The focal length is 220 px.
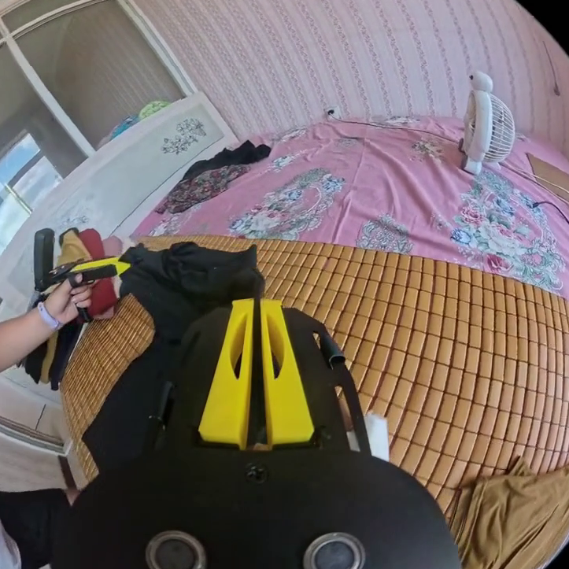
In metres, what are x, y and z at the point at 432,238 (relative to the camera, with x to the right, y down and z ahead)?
(0.325, -0.103, 0.424)

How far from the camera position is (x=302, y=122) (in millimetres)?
1349

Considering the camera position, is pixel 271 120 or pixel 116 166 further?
pixel 271 120

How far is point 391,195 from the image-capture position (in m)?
0.553

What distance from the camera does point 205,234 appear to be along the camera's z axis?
764mm

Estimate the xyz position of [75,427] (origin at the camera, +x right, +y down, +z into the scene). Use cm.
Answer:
(-63.8, 44.1, 38.7)

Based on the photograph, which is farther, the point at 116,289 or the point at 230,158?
the point at 230,158

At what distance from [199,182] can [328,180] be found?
687 millimetres

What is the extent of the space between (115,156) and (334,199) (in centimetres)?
130.6

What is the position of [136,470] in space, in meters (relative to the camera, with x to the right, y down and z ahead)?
(-0.036, 0.047, 0.034)

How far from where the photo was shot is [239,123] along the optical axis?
1509 millimetres

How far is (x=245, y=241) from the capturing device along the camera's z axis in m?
0.646

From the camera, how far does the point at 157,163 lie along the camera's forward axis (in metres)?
1.176

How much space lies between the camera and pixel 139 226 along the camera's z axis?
1129mm

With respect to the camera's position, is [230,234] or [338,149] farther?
[338,149]

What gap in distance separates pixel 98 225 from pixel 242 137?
1312mm

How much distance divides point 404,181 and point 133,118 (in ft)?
5.729

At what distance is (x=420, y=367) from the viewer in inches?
11.37

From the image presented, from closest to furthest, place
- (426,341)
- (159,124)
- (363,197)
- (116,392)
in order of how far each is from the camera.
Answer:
(426,341)
(116,392)
(363,197)
(159,124)

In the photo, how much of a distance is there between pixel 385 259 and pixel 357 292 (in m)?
0.100

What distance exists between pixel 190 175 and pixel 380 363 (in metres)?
1.310

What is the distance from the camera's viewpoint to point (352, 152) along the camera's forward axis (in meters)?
0.795

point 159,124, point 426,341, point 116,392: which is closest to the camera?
point 426,341
